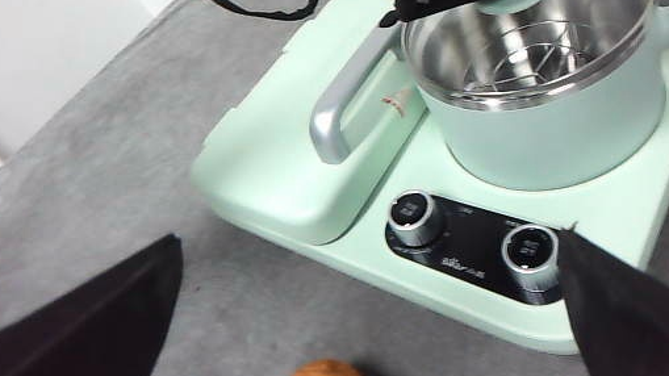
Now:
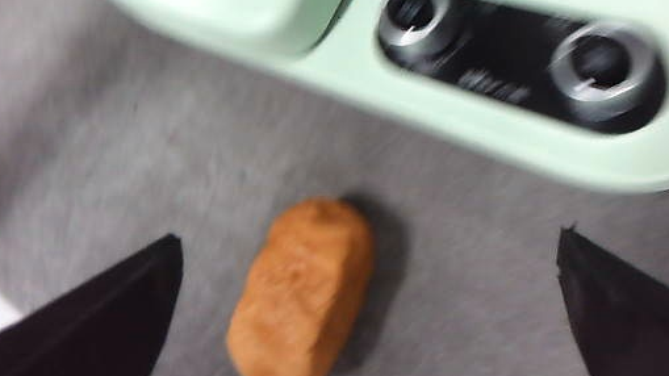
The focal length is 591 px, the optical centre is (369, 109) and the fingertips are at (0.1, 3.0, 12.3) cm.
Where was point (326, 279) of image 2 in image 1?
out of view
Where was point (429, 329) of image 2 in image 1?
out of view
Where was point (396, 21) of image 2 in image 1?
[397, 220]
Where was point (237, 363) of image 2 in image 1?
out of view
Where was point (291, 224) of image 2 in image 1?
[306, 374]
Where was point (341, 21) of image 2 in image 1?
[361, 220]
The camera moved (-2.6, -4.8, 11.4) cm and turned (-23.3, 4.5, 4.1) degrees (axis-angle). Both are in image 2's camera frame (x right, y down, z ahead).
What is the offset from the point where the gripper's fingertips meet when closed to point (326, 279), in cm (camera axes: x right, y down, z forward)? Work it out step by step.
Same point in image 1: out of view, so can't triangulate
Depth ~ 27.2 cm
Right of the camera = (x - centre x) * depth / focal length = (326 - 369) * 27.2 / 591 = -2.0 cm
Down from the camera = (y - centre y) * depth / focal length = (279 - 109) * 27.2 / 591 = 7.8 cm
Offset = (right, down, depth) - fingertips = (-2.0, 7.8, 27.2) - (0.1, 3.0, 12.3) = (-2.1, 4.8, 14.9) cm
Between the fingers? no
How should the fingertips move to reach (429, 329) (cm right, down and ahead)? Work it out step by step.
Same point in image 1: out of view, so can't triangulate
Depth ~ 28.9 cm
Right of the camera = (x - centre x) * depth / focal length = (429 - 369) * 28.9 / 591 = 2.9 cm
Down from the camera = (y - centre y) * depth / focal length = (329 - 109) * 28.9 / 591 = 10.8 cm
Offset = (right, down, depth) - fingertips = (2.9, 10.8, 28.9) - (0.1, 3.0, 12.3) = (2.8, 7.8, 16.6) cm
Between the fingers? no
